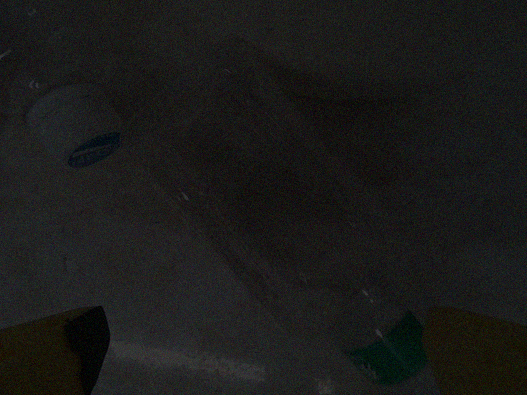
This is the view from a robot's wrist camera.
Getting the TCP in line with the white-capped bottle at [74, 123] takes 6.9 centimetres left and 4.7 centimetres up.
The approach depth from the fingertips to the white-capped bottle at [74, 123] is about 4.9 centimetres.
